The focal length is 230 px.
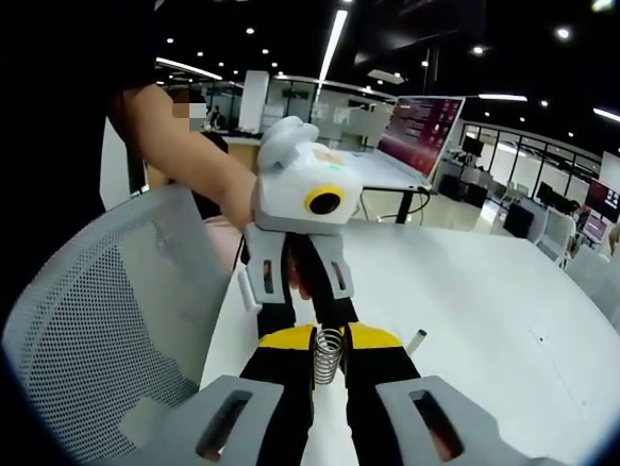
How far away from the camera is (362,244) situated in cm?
51.0

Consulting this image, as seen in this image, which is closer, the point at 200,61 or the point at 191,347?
the point at 191,347

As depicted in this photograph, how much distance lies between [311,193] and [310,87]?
6.155 metres

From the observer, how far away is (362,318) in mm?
310

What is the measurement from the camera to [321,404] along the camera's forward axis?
18.8cm

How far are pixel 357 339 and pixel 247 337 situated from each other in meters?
0.212

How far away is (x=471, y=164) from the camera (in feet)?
13.527

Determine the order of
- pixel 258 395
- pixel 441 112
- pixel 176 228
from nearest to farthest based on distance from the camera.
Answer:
pixel 258 395 → pixel 176 228 → pixel 441 112

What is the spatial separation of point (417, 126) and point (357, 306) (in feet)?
1.664

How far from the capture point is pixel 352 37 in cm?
312.4

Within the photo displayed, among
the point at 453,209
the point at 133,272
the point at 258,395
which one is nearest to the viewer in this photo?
the point at 258,395

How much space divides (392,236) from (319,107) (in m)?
5.728

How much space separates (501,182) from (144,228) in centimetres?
658.2

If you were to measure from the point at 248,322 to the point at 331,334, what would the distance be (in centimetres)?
19.5

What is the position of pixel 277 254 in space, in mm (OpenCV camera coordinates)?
(-25, 17, 171)

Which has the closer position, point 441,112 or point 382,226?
point 441,112

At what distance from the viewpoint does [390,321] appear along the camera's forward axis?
12.06 inches

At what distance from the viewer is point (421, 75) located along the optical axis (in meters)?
3.820

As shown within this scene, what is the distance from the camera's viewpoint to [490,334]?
0.883 feet

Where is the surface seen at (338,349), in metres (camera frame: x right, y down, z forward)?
(0.015, 0.063, 0.110)

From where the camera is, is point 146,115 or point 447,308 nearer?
point 146,115

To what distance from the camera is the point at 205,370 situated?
20.1 centimetres

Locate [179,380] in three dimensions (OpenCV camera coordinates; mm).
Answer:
(-151, 167, 183)
